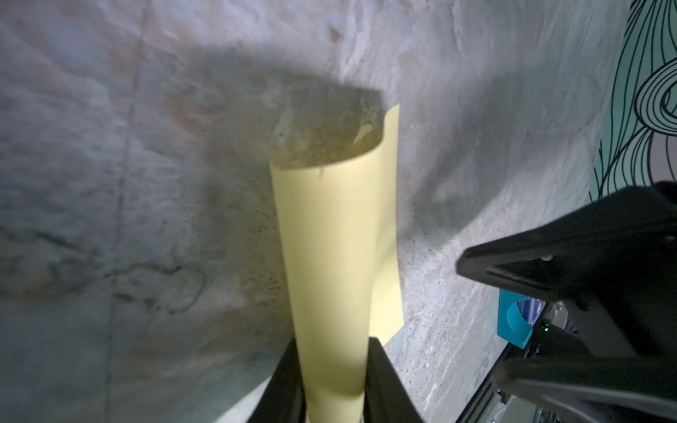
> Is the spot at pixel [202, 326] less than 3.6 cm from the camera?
No
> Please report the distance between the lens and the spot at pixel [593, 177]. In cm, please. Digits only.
45.6
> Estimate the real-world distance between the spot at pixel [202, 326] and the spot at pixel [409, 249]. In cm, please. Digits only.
10.4
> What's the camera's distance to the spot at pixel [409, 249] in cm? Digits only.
13.5
